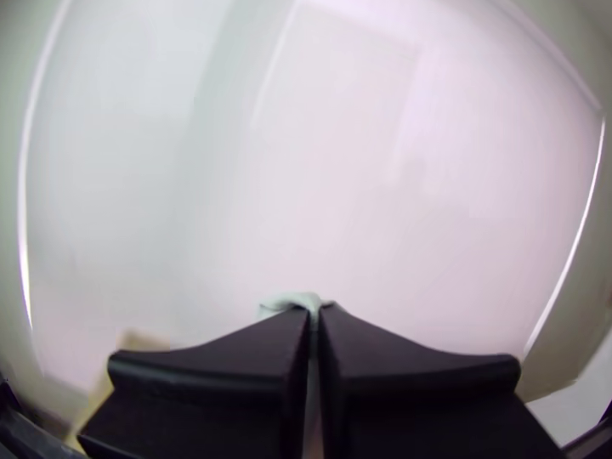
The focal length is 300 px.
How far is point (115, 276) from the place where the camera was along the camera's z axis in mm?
599

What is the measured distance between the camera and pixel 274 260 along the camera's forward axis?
64.8 cm

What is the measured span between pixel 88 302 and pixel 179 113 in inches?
21.17

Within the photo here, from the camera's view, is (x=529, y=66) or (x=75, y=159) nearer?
(x=75, y=159)

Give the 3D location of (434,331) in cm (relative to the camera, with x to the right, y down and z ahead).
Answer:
(38.9, 31.1, 79.2)

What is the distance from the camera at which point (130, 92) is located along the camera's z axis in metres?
0.491

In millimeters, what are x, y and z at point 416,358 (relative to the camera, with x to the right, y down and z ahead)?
(20, 24, 48)

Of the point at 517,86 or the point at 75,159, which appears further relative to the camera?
the point at 517,86

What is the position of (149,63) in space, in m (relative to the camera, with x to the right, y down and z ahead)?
(-0.330, -0.348, 0.478)

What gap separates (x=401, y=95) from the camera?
22.70 inches

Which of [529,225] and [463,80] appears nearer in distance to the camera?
[463,80]

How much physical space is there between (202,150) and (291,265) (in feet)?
1.041

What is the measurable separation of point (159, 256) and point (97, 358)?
1.454ft

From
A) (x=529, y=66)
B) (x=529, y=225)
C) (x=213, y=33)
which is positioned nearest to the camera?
(x=213, y=33)

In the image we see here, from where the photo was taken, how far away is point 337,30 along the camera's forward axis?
51.3 cm

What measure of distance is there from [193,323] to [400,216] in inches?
22.30

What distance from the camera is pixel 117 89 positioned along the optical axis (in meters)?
0.483

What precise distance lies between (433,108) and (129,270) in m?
0.804

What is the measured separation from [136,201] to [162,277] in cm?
18.5

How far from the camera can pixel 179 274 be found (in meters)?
0.625

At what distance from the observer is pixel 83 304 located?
60.2cm

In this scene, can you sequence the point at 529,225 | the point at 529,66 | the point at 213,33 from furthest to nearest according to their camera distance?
the point at 529,225 > the point at 529,66 > the point at 213,33

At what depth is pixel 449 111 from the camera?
1.969 ft
